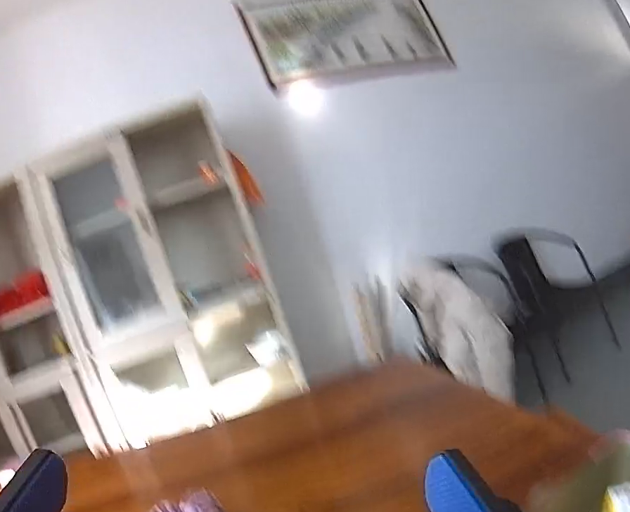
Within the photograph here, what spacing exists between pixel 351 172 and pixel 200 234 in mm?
845

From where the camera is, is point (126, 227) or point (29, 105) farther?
point (29, 105)

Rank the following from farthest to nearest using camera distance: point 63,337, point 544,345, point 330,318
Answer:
point 544,345 → point 330,318 → point 63,337

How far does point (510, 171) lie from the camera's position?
8.239 ft

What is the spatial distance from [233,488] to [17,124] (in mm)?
2258

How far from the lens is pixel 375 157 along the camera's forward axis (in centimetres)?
229.1

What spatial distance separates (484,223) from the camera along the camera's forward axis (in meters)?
2.43

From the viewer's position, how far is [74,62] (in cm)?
195.7

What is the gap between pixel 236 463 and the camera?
55.4 cm

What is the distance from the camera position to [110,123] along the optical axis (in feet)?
6.50

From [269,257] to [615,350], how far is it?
1.99 metres

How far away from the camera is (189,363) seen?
1642mm

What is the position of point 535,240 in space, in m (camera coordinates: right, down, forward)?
(1.364, -0.140, 2.439)

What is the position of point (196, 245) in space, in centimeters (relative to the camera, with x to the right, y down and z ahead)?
(-55.2, -5.8, 198.9)

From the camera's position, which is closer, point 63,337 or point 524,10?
point 63,337

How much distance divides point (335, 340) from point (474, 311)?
0.72 metres

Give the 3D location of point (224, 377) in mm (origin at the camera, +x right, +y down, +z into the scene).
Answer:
(-385, 519, 1786)

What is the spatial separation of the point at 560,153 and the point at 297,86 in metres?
1.85

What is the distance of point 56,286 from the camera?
4.954 ft

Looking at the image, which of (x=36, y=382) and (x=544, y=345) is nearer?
(x=36, y=382)

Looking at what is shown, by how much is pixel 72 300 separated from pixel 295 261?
106.8 cm

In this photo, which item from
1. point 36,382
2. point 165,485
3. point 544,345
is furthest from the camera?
point 544,345

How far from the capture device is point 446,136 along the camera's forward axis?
2.41m
